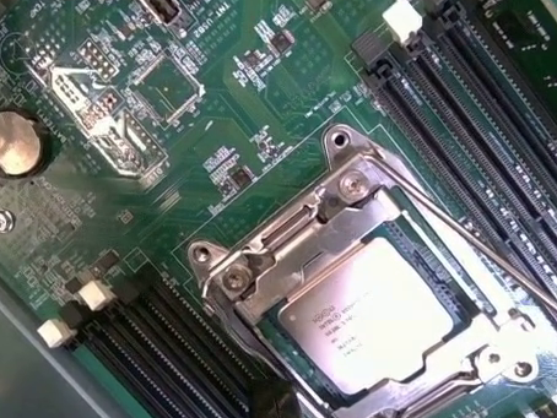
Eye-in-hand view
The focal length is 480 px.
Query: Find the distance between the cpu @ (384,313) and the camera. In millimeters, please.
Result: The camera is 151 mm from the cpu @ (384,313).
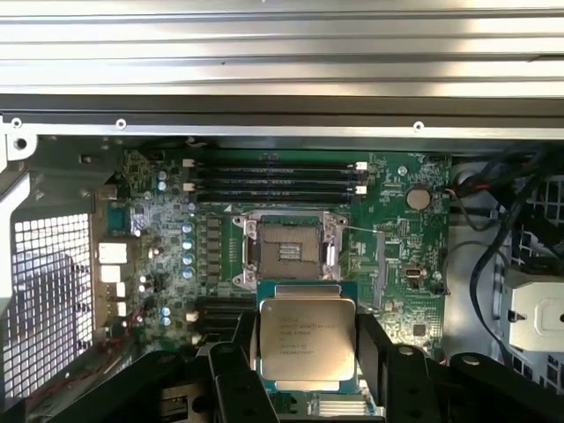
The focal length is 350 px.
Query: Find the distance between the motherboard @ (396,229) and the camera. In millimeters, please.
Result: The camera is 316 mm from the motherboard @ (396,229).
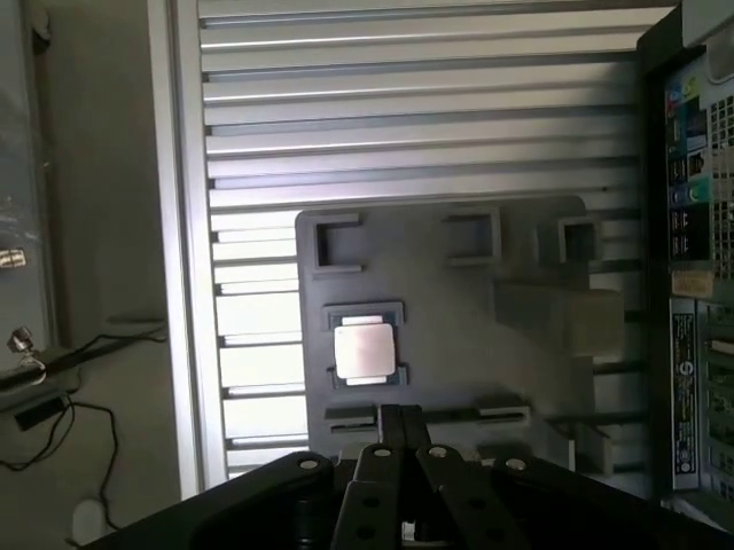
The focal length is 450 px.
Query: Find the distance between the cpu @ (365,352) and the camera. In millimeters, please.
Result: The camera is 316 mm from the cpu @ (365,352).
